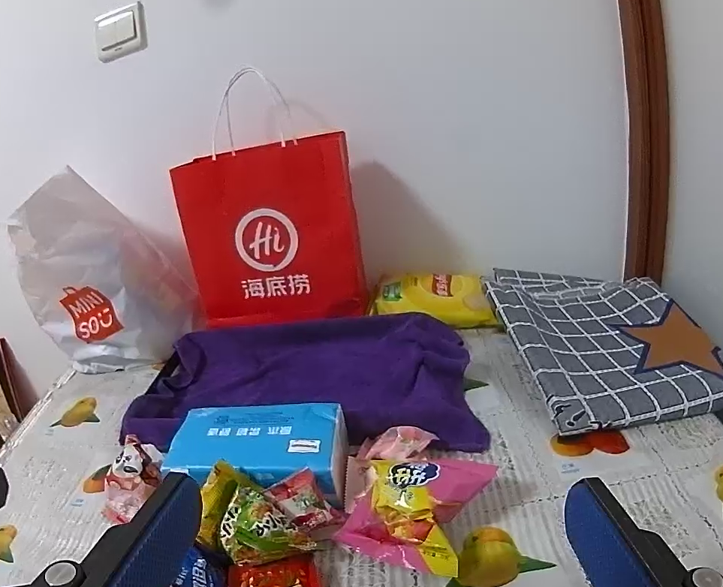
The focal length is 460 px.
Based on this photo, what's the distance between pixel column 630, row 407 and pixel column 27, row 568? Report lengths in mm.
roughly 612 mm
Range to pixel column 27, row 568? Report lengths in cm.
Roughly 29.4 cm.
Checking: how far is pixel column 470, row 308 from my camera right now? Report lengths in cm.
61.6 cm or so.
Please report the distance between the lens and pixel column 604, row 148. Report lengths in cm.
About 64.0 cm.
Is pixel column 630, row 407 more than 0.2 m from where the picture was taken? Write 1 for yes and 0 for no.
1
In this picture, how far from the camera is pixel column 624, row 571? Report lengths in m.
Looks like 0.068 m.
